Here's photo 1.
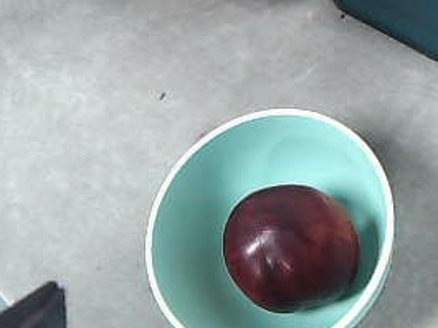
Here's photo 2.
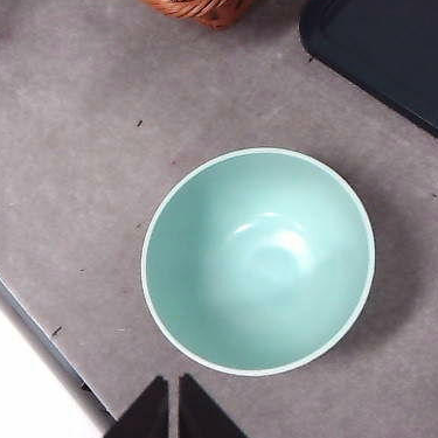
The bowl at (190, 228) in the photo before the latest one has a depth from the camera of 375 mm.
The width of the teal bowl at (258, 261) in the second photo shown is 118 mm.
